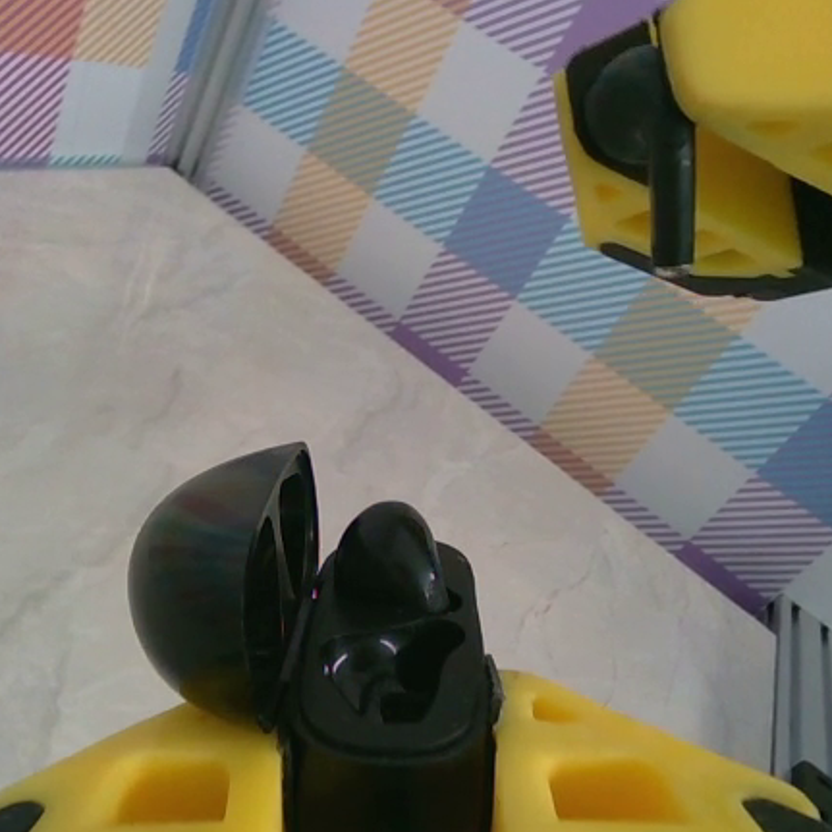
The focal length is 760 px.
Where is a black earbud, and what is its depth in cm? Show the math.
Pixel: (637, 124)
Edge pixels: (610, 62), (694, 244)
Apparent size = √((694 - 610)² + (244 - 62)²) = 200 px
Real size ≈ 2.9 cm
Distance from the camera = focal length · real size / apparent size = 760 · 2.9 / 200 = 11.0 cm
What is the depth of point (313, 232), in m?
0.791
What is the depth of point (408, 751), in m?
0.066
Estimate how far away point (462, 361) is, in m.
0.758
